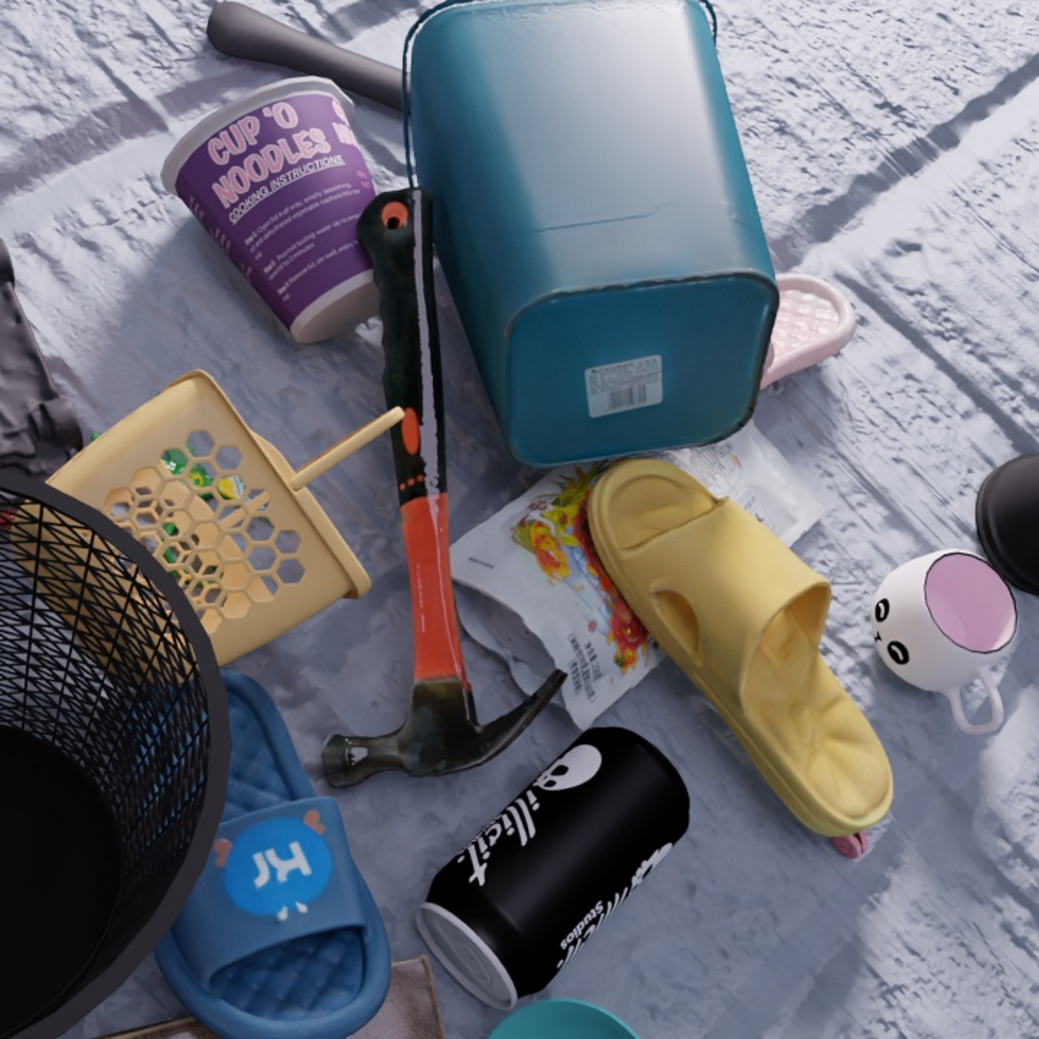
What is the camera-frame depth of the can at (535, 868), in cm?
70.9
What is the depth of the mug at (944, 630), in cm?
87.0
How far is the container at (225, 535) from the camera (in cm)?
65.3
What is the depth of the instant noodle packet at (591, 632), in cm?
83.8
